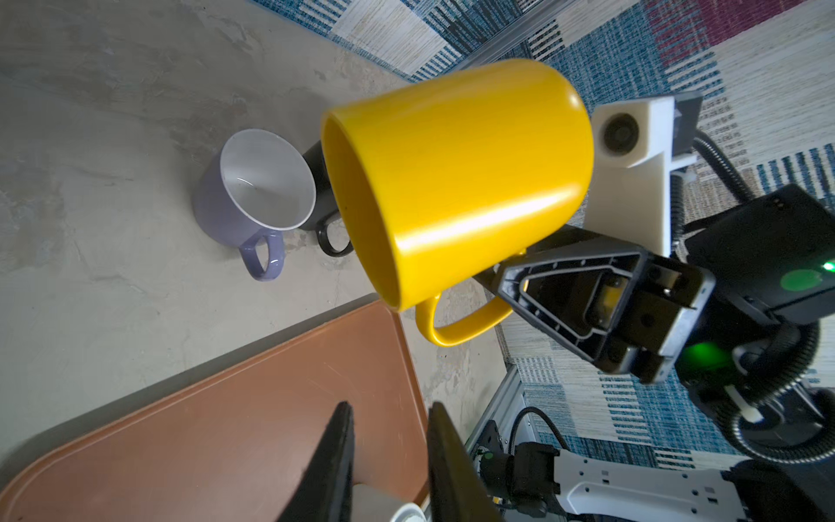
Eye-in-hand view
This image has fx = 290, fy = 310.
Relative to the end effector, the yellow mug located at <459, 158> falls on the right.
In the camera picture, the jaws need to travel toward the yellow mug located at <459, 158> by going up.
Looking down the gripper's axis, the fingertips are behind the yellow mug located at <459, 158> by 4cm.
